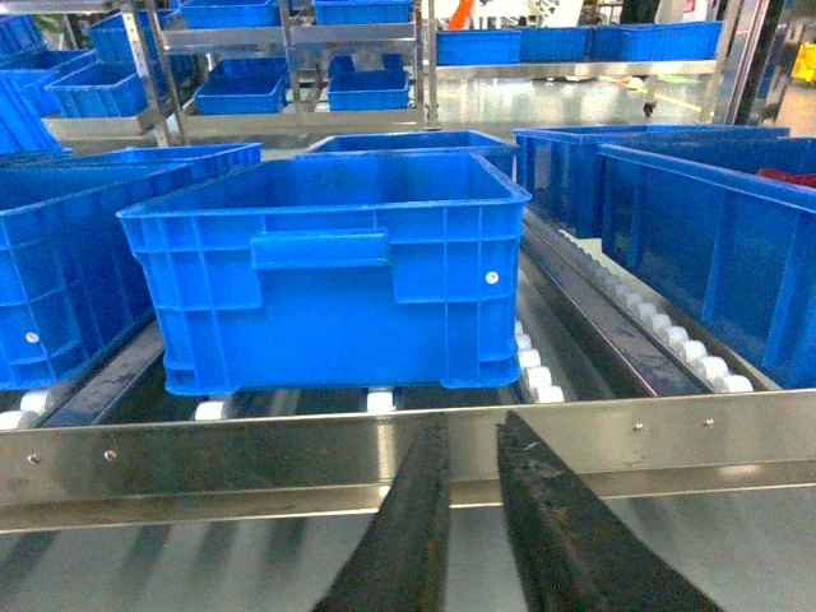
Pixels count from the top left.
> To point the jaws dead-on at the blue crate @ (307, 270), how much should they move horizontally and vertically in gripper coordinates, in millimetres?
left: 99 millimetres and down: 100 millimetres
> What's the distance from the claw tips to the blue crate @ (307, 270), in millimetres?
319 millimetres
